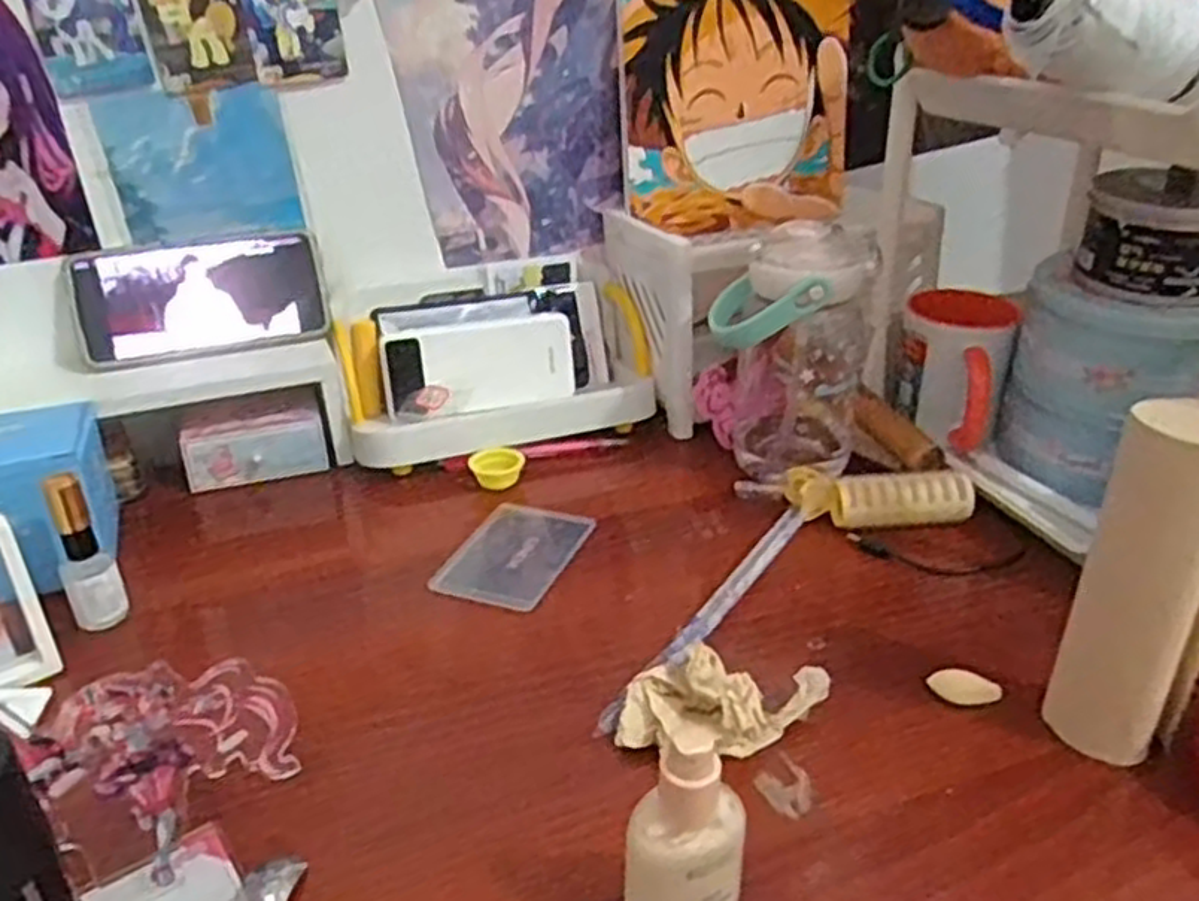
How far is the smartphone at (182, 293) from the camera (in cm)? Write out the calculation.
Opposite edges: (76, 315), (321, 278)
Physical size parallel to the image plane: about 17.8 cm
Size in the image = sqrt((321 - 76)^2 + (315 - 278)^2) = 248 px
Focal length: about 960 px
Distance from the camera = focal length * physical size / size in the image = 960 * 17.8 / 248 = 68.9 cm
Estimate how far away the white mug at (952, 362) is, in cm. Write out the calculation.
Opposite edges: (961, 290), (961, 456)
Physical size parallel to the image plane: about 12.0 cm
Size in the image = 456 - 290 = 166 px
Distance from the camera = focal length * physical size / size in the image = 960 * 12.0 / 166 = 69.4 cm
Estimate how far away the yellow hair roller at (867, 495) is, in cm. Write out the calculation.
Opposite edges: (784, 498), (975, 501)
Physical size parallel to the image plane: about 12.3 cm
Size in the image = sqrt((975 - 784)^2 + (501 - 498)^2) = 191 px
Distance from the camera = focal length * physical size / size in the image = 960 * 12.3 / 191 = 61.8 cm
